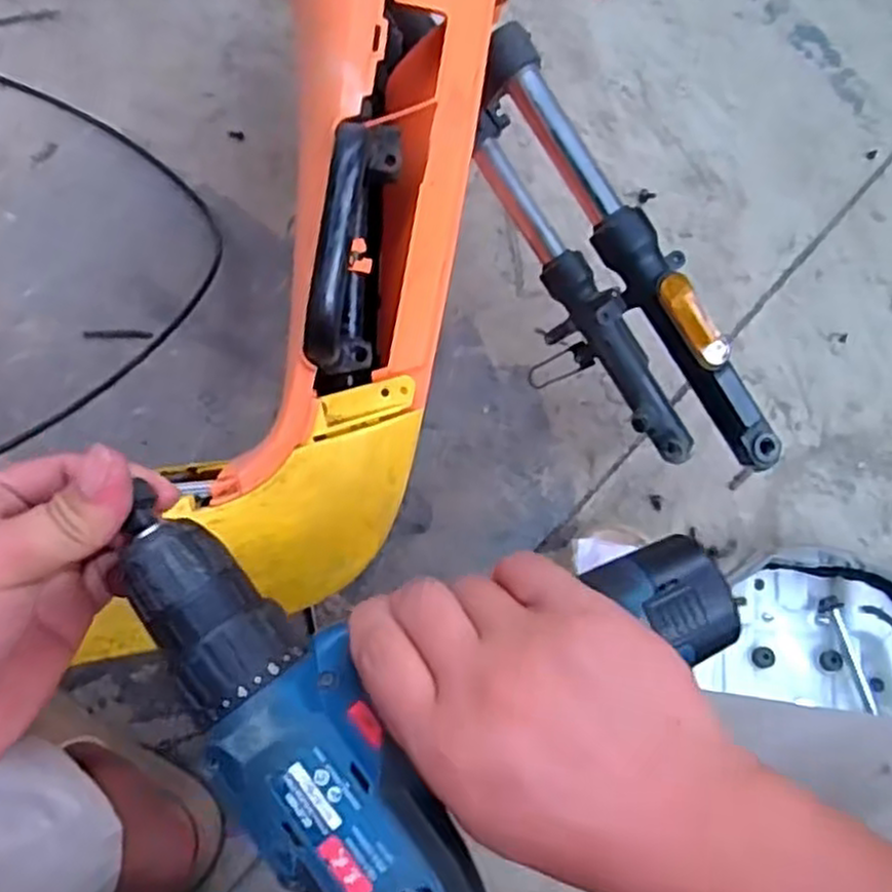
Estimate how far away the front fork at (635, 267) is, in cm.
61.0
